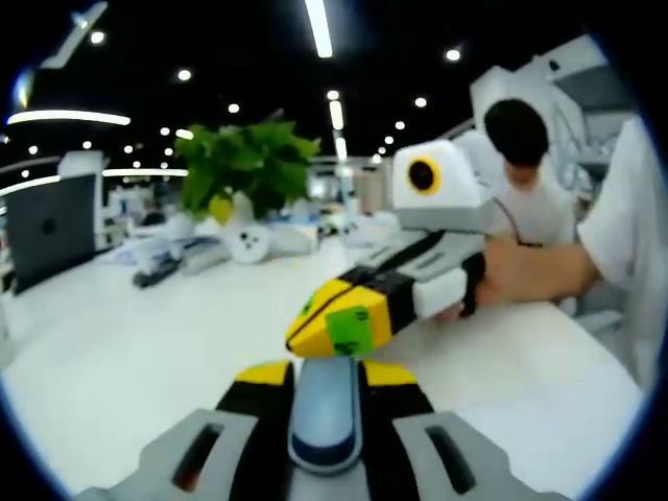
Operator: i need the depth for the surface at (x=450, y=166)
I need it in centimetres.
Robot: Its depth is about 12.0 centimetres.
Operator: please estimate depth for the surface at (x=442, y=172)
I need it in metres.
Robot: The surface at (x=442, y=172) sits about 0.126 metres away.
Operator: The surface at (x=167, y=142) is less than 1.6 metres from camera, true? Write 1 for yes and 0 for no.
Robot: 0
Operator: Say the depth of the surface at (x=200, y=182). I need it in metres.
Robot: It's about 0.349 metres away.
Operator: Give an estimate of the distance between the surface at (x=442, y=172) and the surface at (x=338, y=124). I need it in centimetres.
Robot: Best guess: 535.8 centimetres.
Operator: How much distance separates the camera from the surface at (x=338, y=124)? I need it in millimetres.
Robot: Maybe 4513 millimetres.
